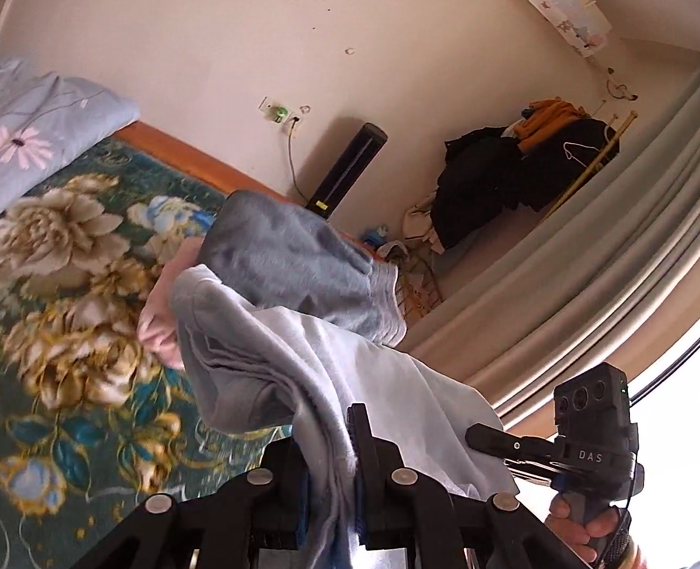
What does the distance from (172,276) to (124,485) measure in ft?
0.87

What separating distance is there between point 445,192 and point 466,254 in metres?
0.38

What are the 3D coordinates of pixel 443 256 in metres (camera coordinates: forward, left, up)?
(1.878, -0.543, 0.170)

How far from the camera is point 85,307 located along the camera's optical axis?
1.122 ft

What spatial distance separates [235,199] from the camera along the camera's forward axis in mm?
403

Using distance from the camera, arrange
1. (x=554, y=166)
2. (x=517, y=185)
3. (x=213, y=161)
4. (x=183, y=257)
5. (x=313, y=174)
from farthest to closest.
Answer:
(x=313, y=174)
(x=517, y=185)
(x=554, y=166)
(x=213, y=161)
(x=183, y=257)

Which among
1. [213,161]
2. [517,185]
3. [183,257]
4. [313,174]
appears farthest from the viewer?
[313,174]

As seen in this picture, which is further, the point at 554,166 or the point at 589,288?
the point at 554,166

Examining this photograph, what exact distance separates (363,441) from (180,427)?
0.33 m

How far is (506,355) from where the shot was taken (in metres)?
1.03

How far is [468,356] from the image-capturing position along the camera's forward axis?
1.15 meters

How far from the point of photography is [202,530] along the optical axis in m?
0.06

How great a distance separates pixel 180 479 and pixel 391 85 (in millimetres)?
1818

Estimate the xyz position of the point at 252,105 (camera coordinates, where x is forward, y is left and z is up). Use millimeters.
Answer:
(1571, 505, 999)

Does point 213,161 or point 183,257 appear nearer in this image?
point 183,257

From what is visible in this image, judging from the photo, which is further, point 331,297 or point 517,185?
point 517,185

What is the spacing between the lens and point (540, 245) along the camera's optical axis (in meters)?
1.10

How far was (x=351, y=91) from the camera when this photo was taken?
1543mm

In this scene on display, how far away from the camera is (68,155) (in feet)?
1.47

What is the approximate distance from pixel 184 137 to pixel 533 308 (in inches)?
76.93

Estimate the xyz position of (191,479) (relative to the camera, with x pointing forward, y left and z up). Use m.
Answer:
(0.293, 0.177, -0.215)

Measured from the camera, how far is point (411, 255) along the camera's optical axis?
2000mm

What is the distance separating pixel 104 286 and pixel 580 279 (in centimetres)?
126.0
